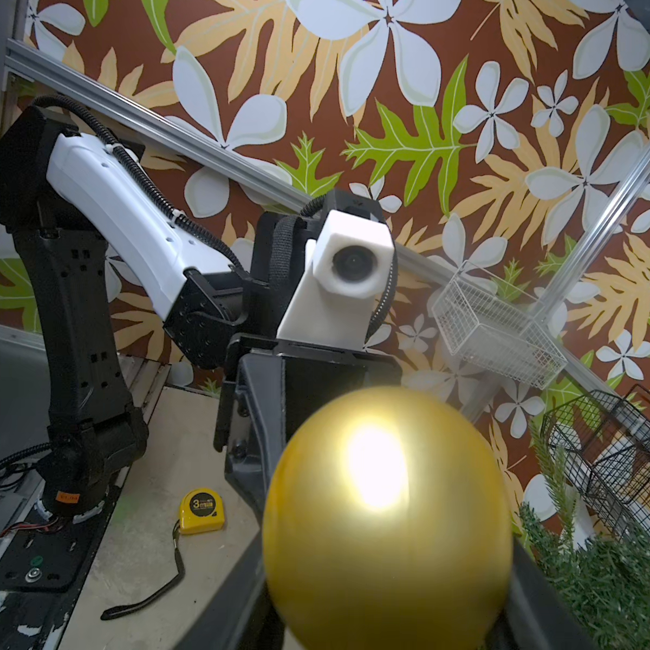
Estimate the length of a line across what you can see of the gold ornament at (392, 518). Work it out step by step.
Real size ≈ 5.0 cm
Edges: (263, 518), (509, 518)
Apparent size = 509 - 263 = 246 px
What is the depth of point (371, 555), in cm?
6.4
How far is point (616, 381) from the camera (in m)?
0.705
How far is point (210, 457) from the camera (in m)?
0.618
